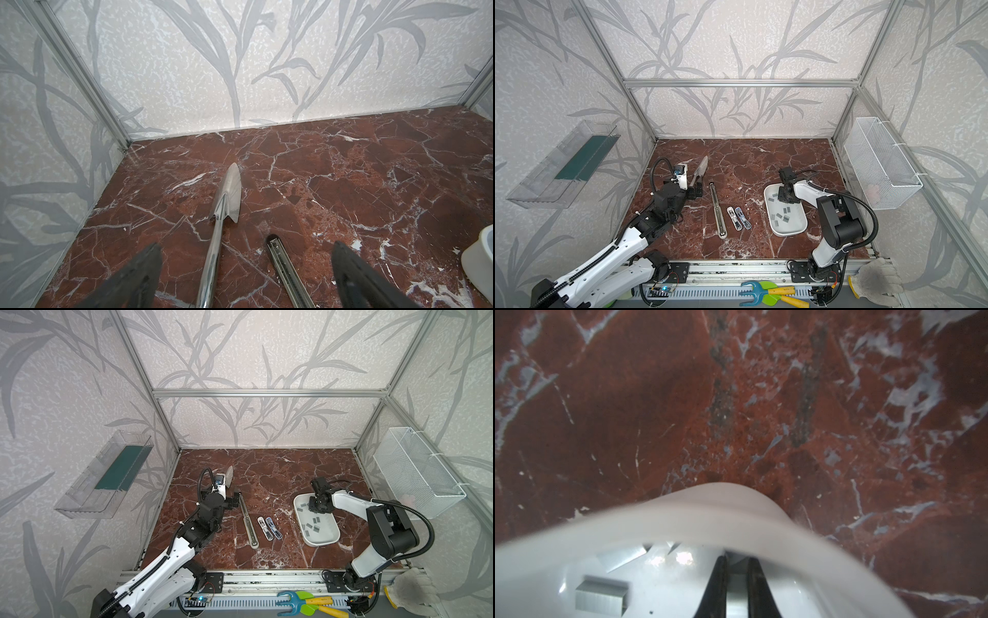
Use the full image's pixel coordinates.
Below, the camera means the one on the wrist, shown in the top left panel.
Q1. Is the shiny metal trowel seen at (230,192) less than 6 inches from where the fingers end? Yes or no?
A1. No

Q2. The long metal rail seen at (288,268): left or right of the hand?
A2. Right

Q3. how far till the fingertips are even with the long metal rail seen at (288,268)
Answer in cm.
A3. 10.2 centimetres

